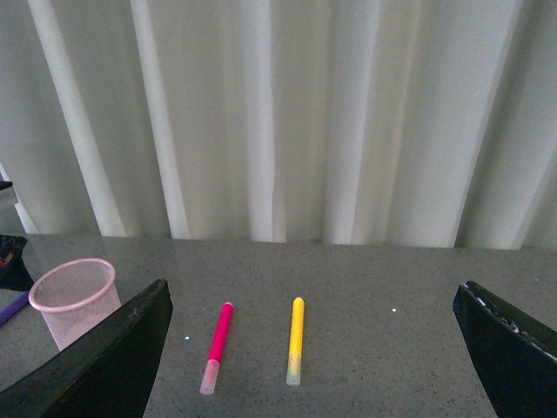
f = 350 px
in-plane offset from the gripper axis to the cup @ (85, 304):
left: 0.206 meters, then down: 0.187 meters
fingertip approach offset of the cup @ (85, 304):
0.181 meters
